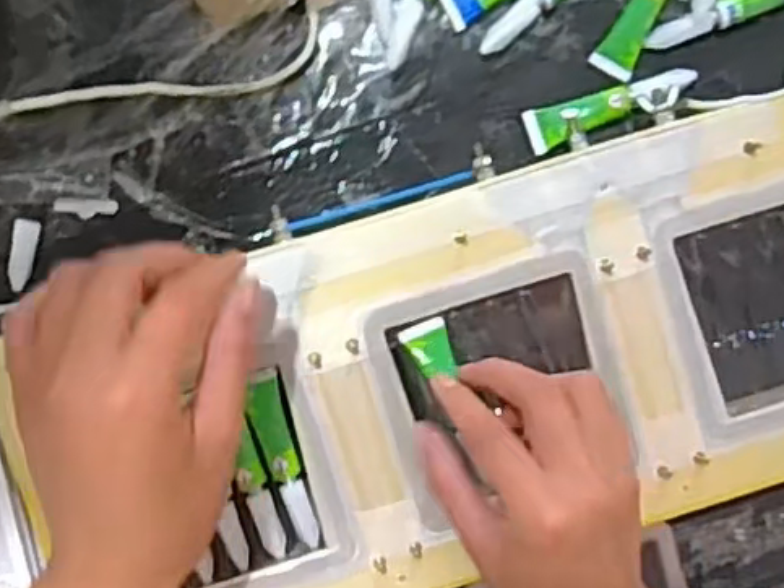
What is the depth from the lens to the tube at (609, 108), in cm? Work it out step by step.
Opposite edges: (523, 128), (697, 77)
Actual span across the view ≈ 8.5 cm
Apparent span = √((697 − 523)² + (128 − 77)²) = 181 px
Focal length ≈ 950 px
Depth = focal length × actual span ÷ apparent span = 950 × 8.5 ÷ 181 = 44.6 cm
